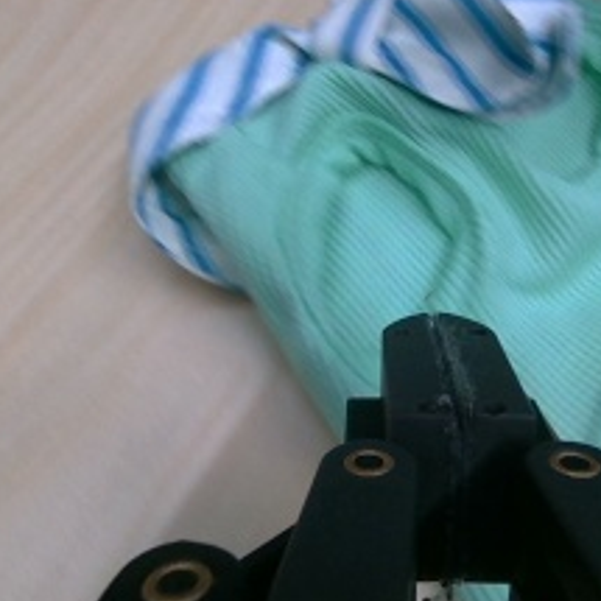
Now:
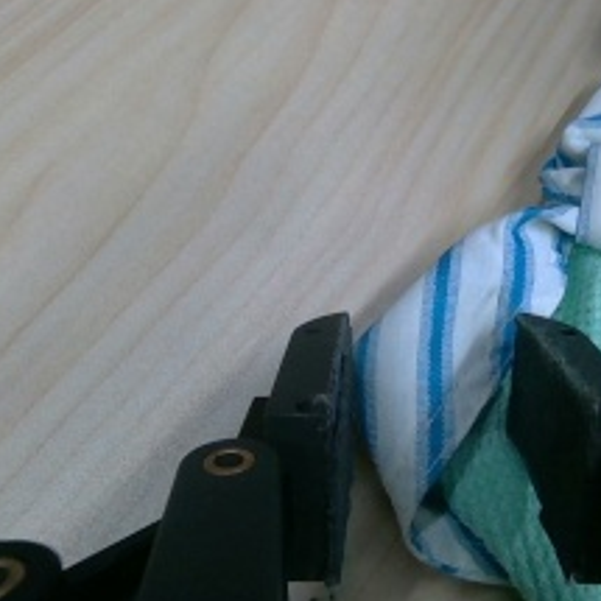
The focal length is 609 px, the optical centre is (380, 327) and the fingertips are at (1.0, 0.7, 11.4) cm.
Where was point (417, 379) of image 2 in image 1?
[167, 116]
